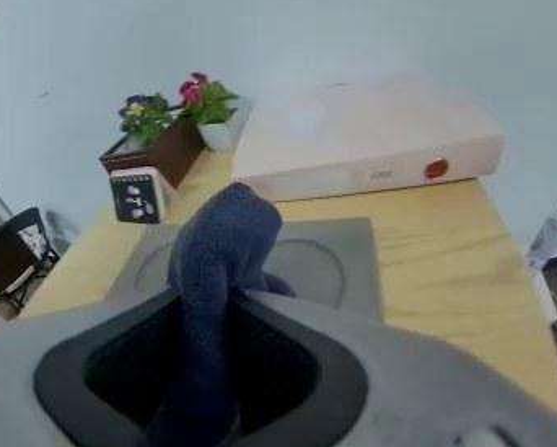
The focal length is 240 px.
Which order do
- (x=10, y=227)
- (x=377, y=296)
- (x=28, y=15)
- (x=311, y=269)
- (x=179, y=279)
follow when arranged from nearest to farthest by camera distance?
(x=179, y=279)
(x=377, y=296)
(x=311, y=269)
(x=28, y=15)
(x=10, y=227)

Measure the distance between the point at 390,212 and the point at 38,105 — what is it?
913 millimetres

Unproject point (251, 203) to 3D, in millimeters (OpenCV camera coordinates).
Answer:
(-12, -9, 111)

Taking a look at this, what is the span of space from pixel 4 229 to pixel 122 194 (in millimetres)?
748

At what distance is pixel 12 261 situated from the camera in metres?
0.62

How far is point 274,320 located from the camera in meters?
0.09

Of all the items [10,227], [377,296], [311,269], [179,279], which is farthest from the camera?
[10,227]

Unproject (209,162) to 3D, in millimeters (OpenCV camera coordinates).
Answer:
(-128, -113, 438)

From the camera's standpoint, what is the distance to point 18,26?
0.27 meters

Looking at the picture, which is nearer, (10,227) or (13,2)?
(13,2)

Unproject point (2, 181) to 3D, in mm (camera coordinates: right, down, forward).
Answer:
(-1384, -134, 743)

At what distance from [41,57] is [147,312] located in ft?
2.50

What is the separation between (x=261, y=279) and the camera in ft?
0.39

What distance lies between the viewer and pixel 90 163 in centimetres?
60.7

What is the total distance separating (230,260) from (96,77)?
613 millimetres

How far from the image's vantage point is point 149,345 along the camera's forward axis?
7.9cm

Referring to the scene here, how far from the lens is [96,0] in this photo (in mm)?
275

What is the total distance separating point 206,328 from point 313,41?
45.7cm

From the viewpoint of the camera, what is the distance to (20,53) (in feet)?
1.06

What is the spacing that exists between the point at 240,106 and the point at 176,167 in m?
0.18

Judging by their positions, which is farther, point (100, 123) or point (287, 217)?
point (100, 123)

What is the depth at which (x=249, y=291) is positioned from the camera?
0.11 metres
